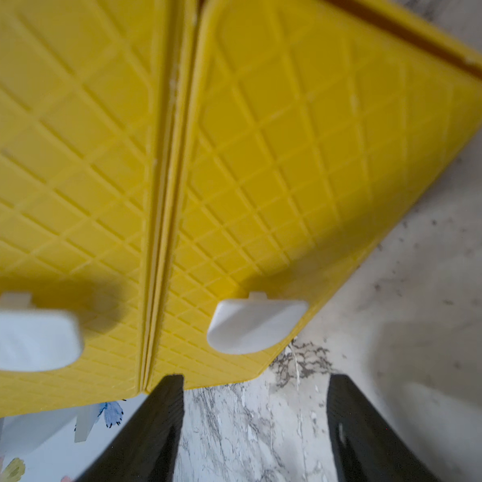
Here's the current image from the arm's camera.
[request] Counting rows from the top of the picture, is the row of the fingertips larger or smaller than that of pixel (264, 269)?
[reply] larger
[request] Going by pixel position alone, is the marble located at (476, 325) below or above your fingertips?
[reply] above
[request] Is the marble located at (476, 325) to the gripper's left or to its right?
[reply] right
